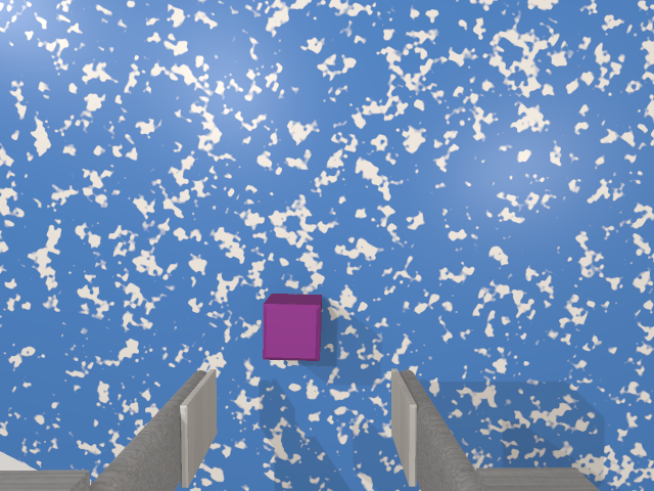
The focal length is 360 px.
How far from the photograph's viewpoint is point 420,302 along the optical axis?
14.5 centimetres

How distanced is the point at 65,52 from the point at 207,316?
0.117 metres

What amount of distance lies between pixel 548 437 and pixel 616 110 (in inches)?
5.29

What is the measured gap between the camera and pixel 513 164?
14.1 cm

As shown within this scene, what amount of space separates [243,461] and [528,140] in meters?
0.176

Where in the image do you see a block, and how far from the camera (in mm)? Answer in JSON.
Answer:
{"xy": [292, 327], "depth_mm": 126}

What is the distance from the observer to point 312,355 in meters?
0.126

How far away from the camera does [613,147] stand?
0.458ft

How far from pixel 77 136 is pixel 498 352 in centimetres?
19.1

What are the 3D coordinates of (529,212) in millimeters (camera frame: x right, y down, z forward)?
(81, -13, 142)

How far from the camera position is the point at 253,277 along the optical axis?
14.5 centimetres

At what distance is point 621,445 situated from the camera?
5.86 inches

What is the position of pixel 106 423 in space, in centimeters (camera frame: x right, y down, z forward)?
(-9.3, 7.5, 15.0)

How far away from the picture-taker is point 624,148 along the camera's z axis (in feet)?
0.458

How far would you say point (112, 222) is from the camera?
144mm
